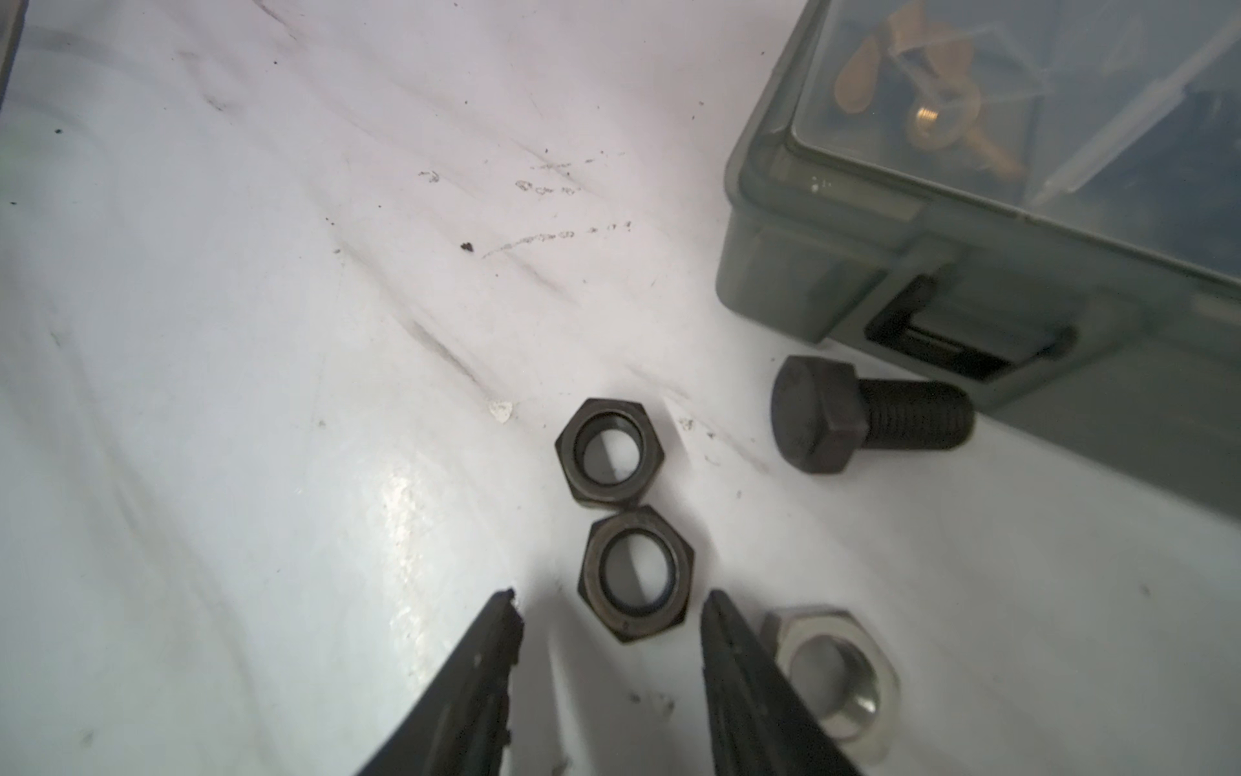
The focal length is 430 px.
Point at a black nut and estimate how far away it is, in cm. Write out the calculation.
Pixel: (601, 413)
Edges: (563, 468), (656, 435)
Span in pixels = sqrt((656 - 563)^2 + (468 - 435)^2) = 99 px
Actual span ≈ 2.3 cm
Distance from the camera = focal length * actual span / span in pixels = 430 * 2.3 / 99 = 10.0 cm
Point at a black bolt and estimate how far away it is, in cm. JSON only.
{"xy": [837, 413], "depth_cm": 9.0}
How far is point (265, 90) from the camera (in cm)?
17.8
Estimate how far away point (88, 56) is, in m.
0.20
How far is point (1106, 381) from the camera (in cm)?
8.1
